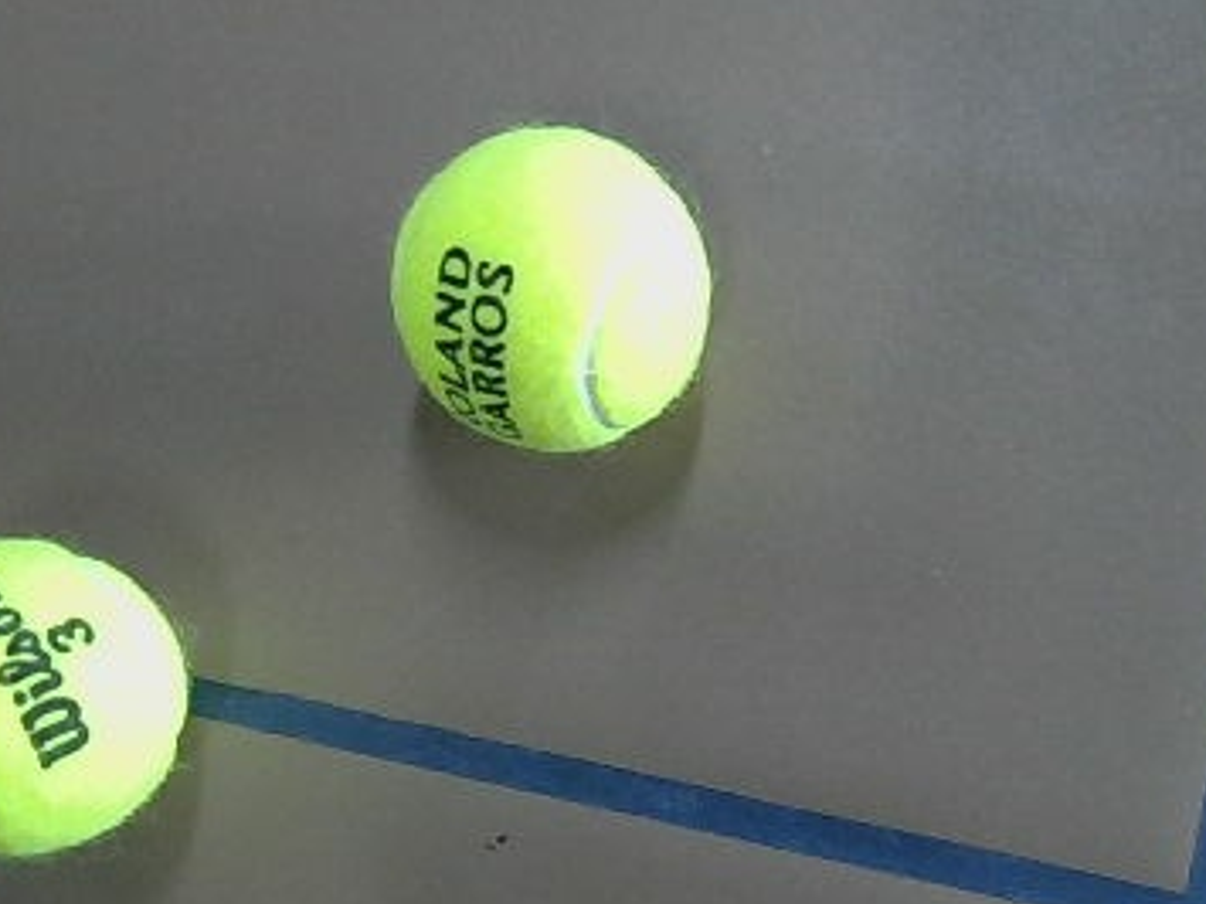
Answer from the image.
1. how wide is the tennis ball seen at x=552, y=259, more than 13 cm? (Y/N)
N.
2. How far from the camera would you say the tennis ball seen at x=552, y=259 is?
30.8 cm.
